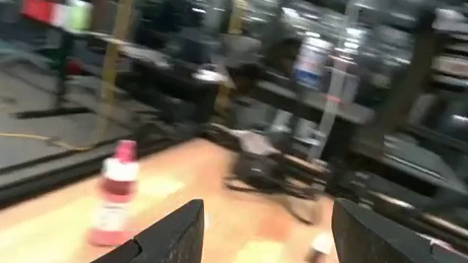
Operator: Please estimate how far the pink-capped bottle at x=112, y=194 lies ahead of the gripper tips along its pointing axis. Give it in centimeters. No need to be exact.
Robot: 21
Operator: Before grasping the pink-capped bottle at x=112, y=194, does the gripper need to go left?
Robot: yes
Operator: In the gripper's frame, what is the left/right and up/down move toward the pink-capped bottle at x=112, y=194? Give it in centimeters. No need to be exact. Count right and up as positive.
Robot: -13, -10
